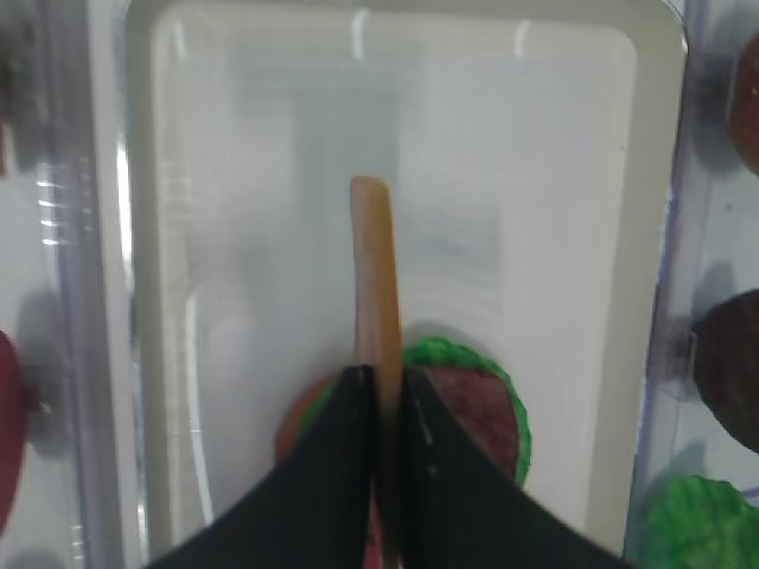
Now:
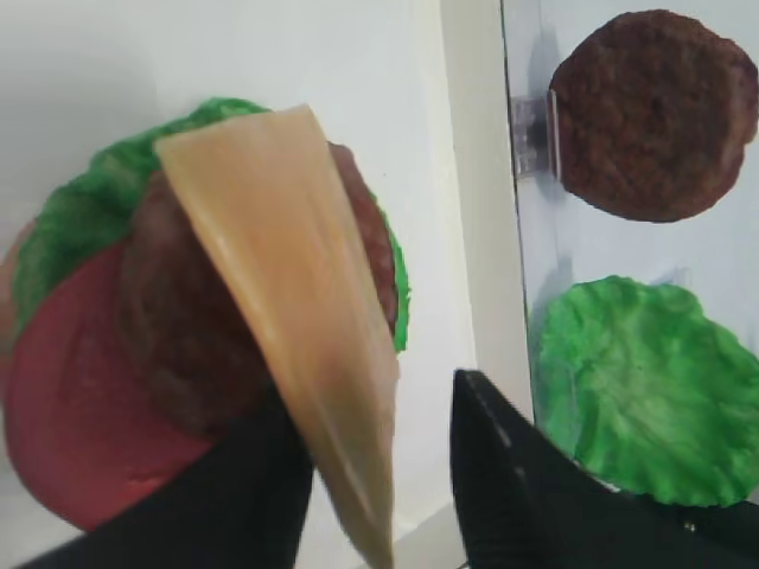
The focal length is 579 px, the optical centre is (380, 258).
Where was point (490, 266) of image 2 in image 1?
[613, 445]
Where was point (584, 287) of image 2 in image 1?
[700, 480]
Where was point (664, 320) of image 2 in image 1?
[756, 537]
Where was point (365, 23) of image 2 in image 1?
[549, 262]
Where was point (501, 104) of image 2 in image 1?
[646, 334]
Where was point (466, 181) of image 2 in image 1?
[608, 377]
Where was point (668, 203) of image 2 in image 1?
out of view
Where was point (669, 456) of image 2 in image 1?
out of view
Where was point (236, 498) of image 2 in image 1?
on the gripper
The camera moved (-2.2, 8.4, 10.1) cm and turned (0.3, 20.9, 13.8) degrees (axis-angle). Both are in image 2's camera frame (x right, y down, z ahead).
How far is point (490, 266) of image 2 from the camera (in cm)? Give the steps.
Same point in image 1: (613, 445)
Lens distortion: small
Without the rotation = (613, 445) rotated by (-0.3, -20.9, -13.8) degrees = (427, 401)
Parallax in y = 401 - 266 = 135 px
Pixels from centre = 401 - 258 = 143 px
Depth = (focal length · move down - pixels from centre · move ahead) / parallax = (579 · 8.4 - 143 · 10.1) / 135 = (4863.6 - 1444.3) / 135 = 3419.3 / 135 = 25.3 cm
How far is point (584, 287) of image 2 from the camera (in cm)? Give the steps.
Same point in image 1: (700, 480)
Lens distortion: small
Without the rotation = (700, 480) rotated by (-0.3, -20.9, -13.8) degrees = (500, 406)
Parallax in y = 406 - 287 = 119 px
Pixels from centre = 406 - 258 = 148 px
Depth = (focal length · move down - pixels from centre · move ahead) / parallax = (579 · 8.4 - 148 · 10.1) / 119 = (4863.6 - 1494.8) / 119 = 3368.8 / 119 = 28.3 cm
